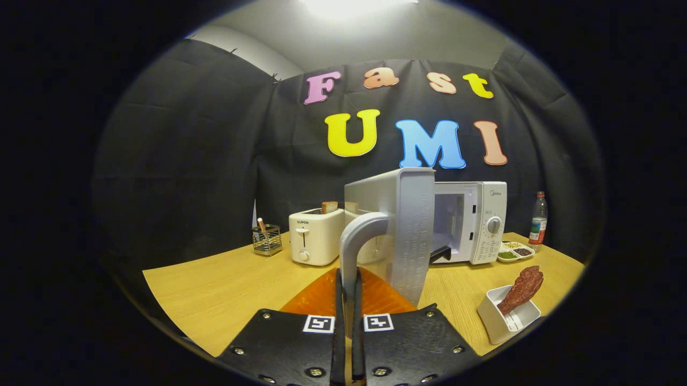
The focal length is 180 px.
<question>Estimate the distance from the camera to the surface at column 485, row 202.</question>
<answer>Estimated at 30.2 cm.</answer>
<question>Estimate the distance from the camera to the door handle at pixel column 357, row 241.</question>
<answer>Estimated at 11.7 cm.</answer>
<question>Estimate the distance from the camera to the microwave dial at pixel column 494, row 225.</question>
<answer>Estimated at 29.2 cm.</answer>
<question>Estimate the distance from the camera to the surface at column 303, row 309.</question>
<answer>Estimated at 7.5 cm.</answer>
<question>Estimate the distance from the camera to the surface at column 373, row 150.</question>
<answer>Estimated at 84.5 cm.</answer>
